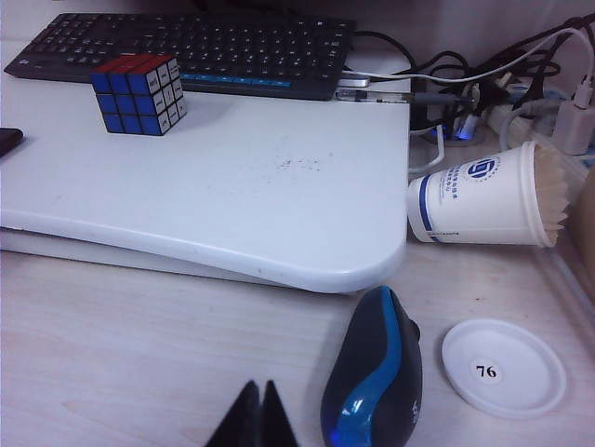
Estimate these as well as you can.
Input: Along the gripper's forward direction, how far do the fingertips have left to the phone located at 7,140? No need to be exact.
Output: 30 cm.
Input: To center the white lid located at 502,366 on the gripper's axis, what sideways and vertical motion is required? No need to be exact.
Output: Right 13 cm and down 13 cm.
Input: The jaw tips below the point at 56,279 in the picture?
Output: Yes.
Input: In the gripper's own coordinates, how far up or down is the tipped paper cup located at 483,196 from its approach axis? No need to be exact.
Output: Down 6 cm.
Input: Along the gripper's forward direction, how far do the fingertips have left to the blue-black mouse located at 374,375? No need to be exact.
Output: 7 cm.
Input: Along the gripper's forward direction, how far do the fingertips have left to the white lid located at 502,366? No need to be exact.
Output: 12 cm.
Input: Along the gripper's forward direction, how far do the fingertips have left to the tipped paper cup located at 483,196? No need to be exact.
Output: 20 cm.
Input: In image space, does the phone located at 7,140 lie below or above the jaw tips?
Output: Above.
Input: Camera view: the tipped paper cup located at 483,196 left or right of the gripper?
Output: Right.
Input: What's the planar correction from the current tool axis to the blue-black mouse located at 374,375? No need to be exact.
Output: Right 4 cm and down 8 cm.
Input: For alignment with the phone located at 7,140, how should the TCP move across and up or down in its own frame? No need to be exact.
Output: Left 26 cm and down 6 cm.
